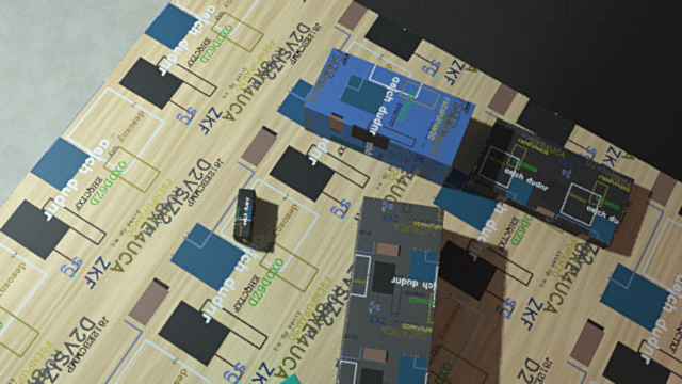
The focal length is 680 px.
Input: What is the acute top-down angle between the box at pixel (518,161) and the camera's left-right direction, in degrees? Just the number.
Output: 26
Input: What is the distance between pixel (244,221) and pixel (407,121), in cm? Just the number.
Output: 22.6
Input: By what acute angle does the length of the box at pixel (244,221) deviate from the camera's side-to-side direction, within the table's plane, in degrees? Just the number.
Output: 86
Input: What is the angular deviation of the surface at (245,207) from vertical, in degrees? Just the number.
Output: 90
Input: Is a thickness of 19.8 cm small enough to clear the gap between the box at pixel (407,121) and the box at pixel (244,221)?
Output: No
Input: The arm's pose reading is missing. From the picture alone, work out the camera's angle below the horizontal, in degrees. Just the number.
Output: 72
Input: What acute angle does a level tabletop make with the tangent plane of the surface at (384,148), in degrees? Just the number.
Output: 90
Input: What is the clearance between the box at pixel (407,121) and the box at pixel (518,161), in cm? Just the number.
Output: 2.9
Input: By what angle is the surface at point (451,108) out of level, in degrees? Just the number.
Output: 0
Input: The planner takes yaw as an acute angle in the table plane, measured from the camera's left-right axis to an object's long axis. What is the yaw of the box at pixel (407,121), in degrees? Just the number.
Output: 23
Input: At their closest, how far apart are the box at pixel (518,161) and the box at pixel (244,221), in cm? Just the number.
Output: 26.3
